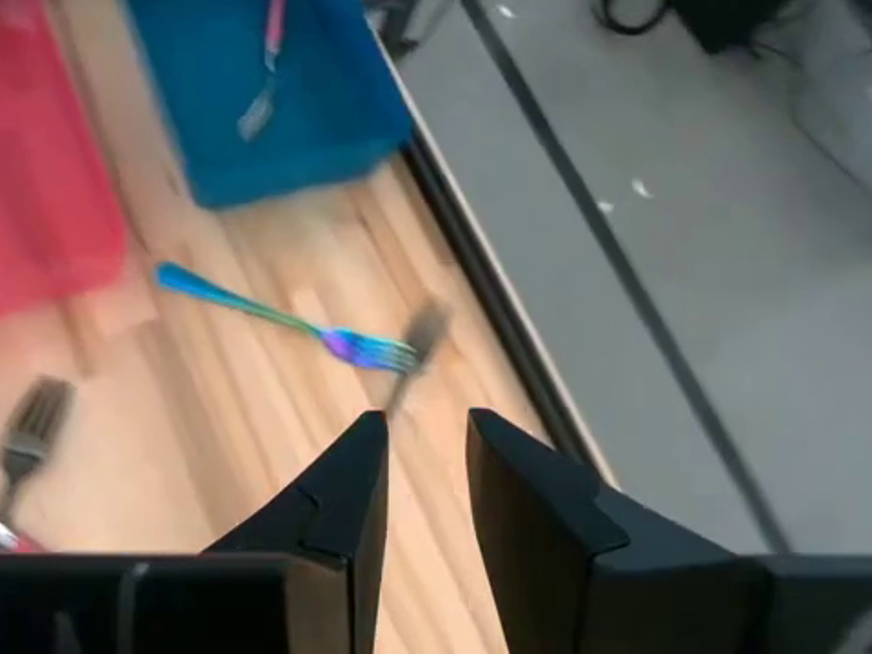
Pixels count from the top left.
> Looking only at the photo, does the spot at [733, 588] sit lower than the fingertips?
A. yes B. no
A. yes
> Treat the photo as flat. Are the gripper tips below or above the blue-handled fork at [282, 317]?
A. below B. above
A. below
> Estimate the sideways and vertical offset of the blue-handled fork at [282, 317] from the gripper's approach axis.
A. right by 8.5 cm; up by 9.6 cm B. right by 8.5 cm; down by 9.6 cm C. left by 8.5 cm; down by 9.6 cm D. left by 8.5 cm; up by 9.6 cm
C. left by 8.5 cm; down by 9.6 cm
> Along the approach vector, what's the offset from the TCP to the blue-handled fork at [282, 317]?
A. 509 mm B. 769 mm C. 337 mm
C. 337 mm
